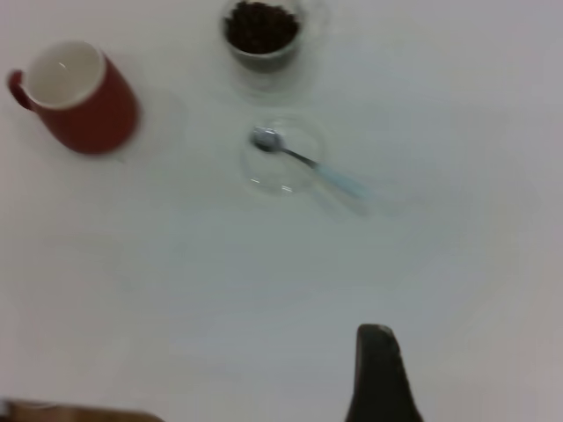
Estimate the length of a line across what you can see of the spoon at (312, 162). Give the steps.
Actual size ≈ 13.4 cm
Endpoints: (252, 132), (368, 191)
Apparent size = √((368 - 252)² + (191 - 132)²) = 130 px
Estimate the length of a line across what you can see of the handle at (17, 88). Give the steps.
Actual size ≈ 3.5 cm
Endpoints: (13, 72), (22, 105)
Apparent size = √((22 - 13)² + (105 - 72)²) = 34 px
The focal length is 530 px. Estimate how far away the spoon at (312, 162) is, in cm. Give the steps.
Distance = focal length · actual size / apparent size = 530 · 13.4 / 130 = 54.6 cm
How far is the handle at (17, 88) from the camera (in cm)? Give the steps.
Distance = focal length · actual size / apparent size = 530 · 3.5 / 34 = 54.6 cm
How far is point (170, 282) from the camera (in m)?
0.51
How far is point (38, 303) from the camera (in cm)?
51.4
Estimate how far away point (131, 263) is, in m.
0.52
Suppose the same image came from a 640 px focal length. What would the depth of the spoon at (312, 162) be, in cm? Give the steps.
Distance = focal length · actual size / apparent size = 640 · 13.4 / 130 = 66.0 cm
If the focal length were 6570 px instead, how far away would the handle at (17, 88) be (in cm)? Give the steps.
Distance = focal length · actual size / apparent size = 6570 · 3.5 / 34 = 676.3 cm
